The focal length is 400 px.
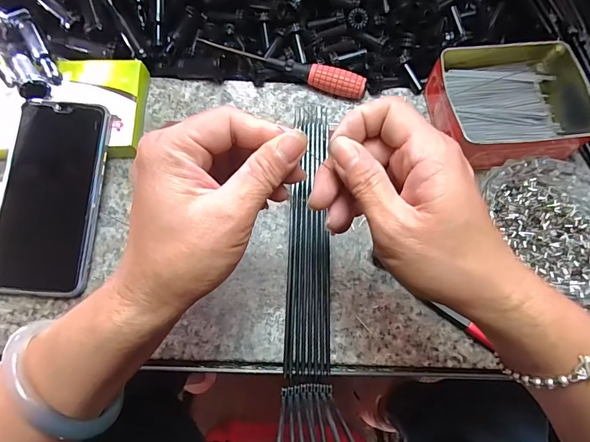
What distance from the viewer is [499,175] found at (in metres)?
0.341

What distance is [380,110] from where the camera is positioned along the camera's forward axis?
0.670 feet

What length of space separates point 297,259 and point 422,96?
0.208 meters

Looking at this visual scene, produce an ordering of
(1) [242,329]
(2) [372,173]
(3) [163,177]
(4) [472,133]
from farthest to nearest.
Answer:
(4) [472,133], (1) [242,329], (2) [372,173], (3) [163,177]

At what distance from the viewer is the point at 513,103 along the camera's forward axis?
0.367 metres

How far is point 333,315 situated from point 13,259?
261 millimetres

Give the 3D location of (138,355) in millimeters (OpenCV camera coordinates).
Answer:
(-83, 71, 213)

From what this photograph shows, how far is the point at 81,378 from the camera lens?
19.2 centimetres

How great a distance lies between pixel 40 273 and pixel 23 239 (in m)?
0.031

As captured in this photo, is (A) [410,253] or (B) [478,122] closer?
(A) [410,253]

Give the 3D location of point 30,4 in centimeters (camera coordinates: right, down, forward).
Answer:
(-24.3, -19.9, 37.0)

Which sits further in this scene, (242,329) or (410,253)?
(242,329)

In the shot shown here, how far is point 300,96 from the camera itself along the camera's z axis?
39.1 centimetres

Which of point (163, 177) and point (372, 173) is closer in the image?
point (163, 177)

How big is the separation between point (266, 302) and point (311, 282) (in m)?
0.040

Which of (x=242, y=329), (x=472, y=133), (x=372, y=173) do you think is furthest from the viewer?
(x=472, y=133)

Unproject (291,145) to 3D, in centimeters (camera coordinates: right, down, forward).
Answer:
(-0.2, -3.7, 19.9)

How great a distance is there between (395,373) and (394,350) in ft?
0.076

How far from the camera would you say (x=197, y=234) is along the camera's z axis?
17.8 cm

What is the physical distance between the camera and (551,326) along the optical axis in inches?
7.33

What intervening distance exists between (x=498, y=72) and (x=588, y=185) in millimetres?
128

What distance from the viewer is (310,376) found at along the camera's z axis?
30.2 centimetres

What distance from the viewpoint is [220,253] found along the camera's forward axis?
0.184m
